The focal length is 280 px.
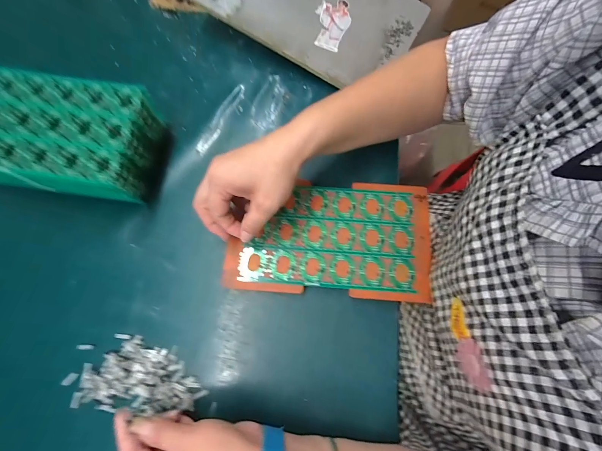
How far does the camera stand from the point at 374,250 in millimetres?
328

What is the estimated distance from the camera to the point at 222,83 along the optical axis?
1.366ft

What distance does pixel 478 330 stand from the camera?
0.742ft

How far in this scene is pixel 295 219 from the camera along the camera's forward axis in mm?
339

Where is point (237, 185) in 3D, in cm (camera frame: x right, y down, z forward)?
(-5.7, -3.6, 25.4)

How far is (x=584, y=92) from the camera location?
0.612 ft

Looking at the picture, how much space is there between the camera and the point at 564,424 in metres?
0.163

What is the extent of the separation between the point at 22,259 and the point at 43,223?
51 millimetres

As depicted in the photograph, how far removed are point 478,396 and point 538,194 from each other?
164 millimetres

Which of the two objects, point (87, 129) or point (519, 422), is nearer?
point (519, 422)

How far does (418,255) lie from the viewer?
1.071ft

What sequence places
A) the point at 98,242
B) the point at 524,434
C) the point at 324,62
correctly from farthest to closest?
the point at 324,62 > the point at 98,242 > the point at 524,434

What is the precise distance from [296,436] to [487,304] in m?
0.203

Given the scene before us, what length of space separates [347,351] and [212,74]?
1.396ft

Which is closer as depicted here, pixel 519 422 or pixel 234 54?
pixel 519 422

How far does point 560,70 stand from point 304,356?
33.2 cm

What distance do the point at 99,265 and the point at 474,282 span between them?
0.401 meters

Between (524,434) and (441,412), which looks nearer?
(524,434)

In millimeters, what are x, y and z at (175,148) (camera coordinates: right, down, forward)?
(-170, -105, 380)

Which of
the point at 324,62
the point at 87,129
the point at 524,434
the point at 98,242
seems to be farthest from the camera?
the point at 324,62

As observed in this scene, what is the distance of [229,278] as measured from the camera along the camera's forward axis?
319 mm

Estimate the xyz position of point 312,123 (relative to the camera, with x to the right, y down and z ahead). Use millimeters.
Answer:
(11, -93, 257)

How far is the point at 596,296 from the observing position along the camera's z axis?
0.534ft
